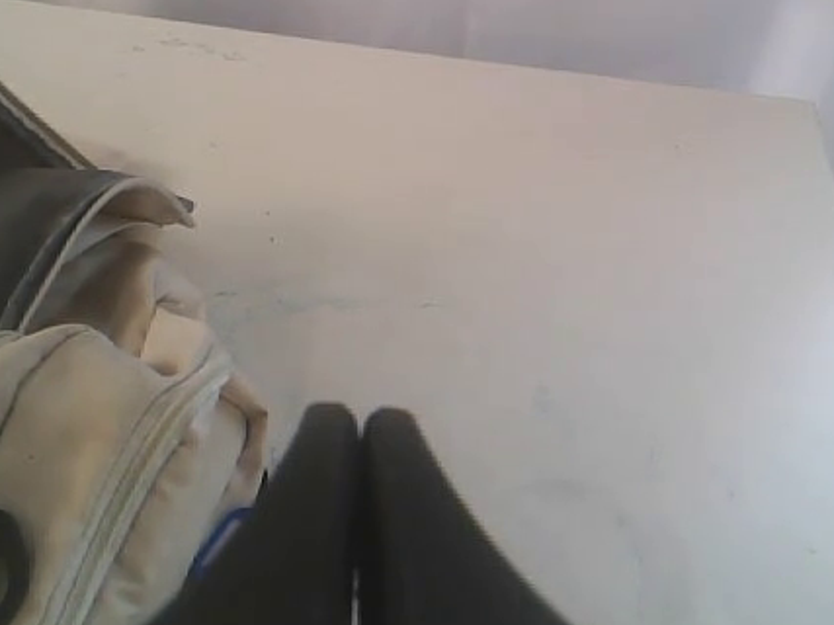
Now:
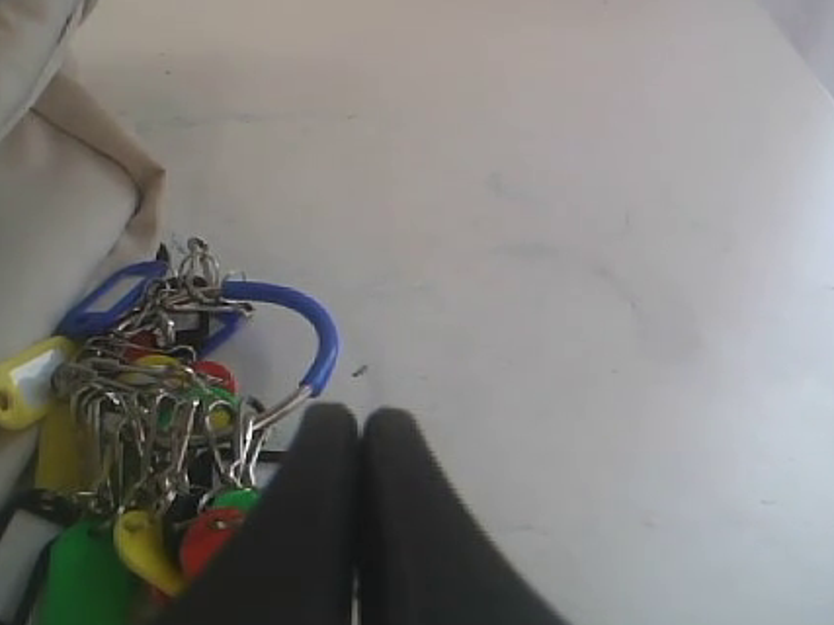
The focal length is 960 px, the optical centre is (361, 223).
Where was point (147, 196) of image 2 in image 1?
[253, 431]
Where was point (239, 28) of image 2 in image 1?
[336, 178]
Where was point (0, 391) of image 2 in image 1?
out of view
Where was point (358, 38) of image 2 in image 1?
[441, 195]
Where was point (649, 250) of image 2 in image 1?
[665, 496]
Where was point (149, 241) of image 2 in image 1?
[254, 479]
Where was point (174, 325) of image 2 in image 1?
hidden
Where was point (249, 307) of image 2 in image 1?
hidden
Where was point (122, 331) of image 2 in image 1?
hidden
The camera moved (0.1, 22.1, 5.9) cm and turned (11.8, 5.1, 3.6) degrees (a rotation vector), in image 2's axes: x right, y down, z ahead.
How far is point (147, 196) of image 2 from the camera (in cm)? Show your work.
In image 1: (253, 431)
Lens distortion: small
Corrected for the turn = (253, 431) rotated by (-11.8, -5.1, -3.6) degrees = (175, 666)
Disparity in y = 666 - 196 = 470 px
Pixels from centre = 666 - 223 = 443 px
Depth = (focal length * move down - pixels from centre * move ahead) / disparity = (960 * 22.1 - 443 * 5.9) / 470 = (21216 - 2613.7) / 470 = 18602.3 / 470 = 39.6 cm
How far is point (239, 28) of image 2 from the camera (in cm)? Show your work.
In image 1: (336, 178)
Lens distortion: small
Corrected for the turn = (336, 178) rotated by (-11.8, -5.1, -3.6) degrees = (252, 382)
Disparity in y = 382 - 28 = 354 px
Pixels from centre = 382 - 223 = 159 px
Depth = (focal length * move down - pixels from centre * move ahead) / disparity = (960 * 22.1 - 159 * 5.9) / 354 = (21216 - 938.1) / 354 = 20277.9 / 354 = 57.3 cm
